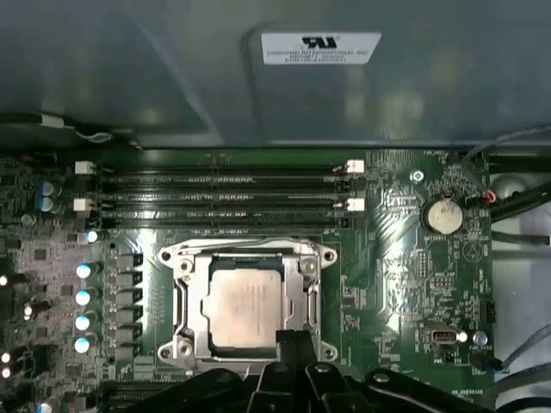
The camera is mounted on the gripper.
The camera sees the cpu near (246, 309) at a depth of 7.4 inches.
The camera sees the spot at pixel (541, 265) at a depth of 8.4 inches.
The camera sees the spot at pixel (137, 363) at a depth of 7.7 inches.
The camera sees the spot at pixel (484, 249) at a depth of 7.8 inches.
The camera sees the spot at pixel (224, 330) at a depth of 7.4 inches.
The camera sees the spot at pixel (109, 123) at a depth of 6.5 inches.
